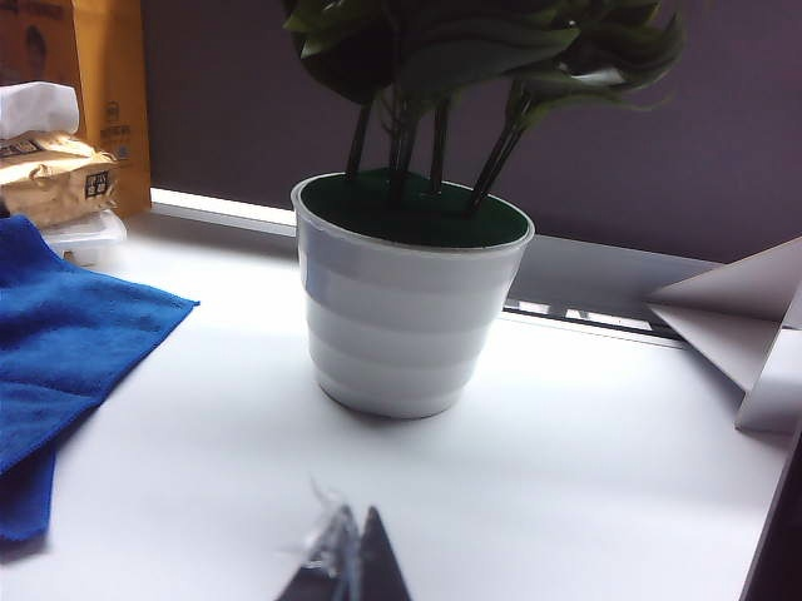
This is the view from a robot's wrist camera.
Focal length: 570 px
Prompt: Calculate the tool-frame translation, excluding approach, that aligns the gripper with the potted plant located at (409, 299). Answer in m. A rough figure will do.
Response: Right: 0.01 meters and down: 0.08 meters

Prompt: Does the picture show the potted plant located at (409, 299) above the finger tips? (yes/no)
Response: Yes

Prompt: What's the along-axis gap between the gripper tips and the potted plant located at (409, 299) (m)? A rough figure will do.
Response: About 0.23 meters

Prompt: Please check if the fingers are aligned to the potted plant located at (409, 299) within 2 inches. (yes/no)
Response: No

